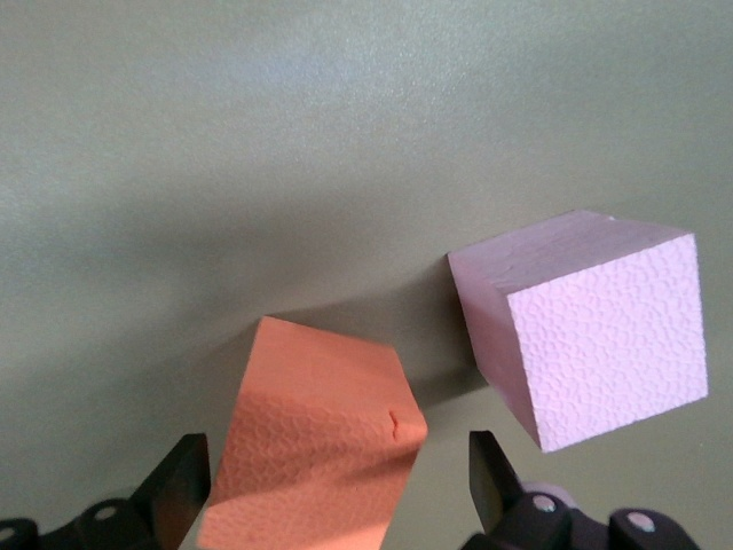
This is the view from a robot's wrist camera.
Prompt: Pushing the pink block at pixel (581,300) from its left side in the image, would it travel toward the edge or the middle of the photo?
Options: the edge | the middle
Response: the edge

Prompt: To slide the pink block at pixel (581,300) away from the orange block at pixel (329,429), which way should I push it, left or right, from the camera's view?
Options: right | left
Response: right

